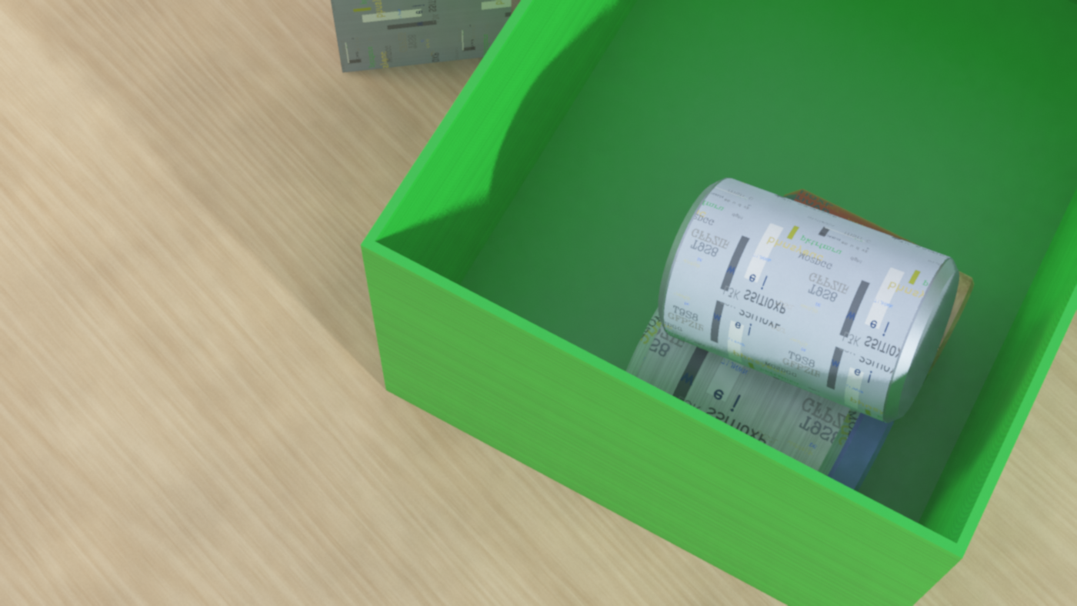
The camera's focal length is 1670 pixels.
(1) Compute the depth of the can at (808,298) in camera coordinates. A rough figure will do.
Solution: 679 millimetres
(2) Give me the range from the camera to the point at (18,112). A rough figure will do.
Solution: 873 millimetres
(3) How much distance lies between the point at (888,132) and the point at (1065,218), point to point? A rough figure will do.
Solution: 100 millimetres
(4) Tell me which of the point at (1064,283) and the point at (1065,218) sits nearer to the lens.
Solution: the point at (1064,283)
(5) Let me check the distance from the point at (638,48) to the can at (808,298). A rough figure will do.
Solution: 260 millimetres
